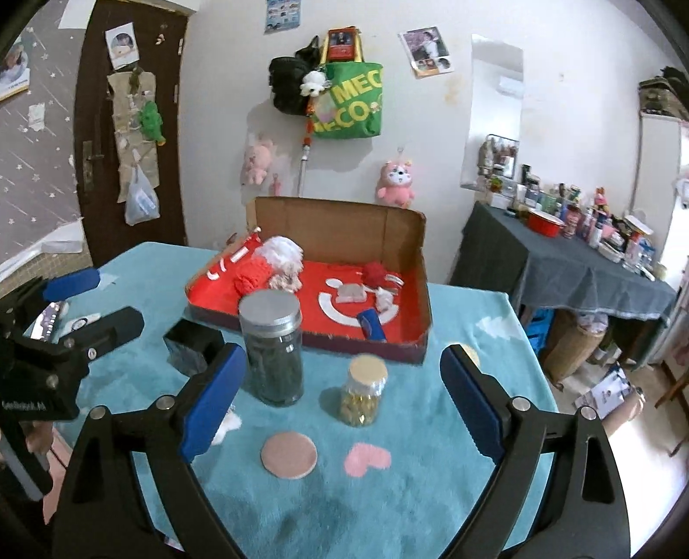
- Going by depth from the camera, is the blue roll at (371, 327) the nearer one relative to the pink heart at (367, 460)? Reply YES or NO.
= NO.
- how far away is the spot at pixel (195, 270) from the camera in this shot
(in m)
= 0.524
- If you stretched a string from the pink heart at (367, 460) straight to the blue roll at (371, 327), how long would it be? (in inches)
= 7.6
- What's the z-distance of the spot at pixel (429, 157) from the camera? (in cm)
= 119.1
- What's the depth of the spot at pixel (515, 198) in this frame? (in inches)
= 41.9
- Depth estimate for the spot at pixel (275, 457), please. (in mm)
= 211
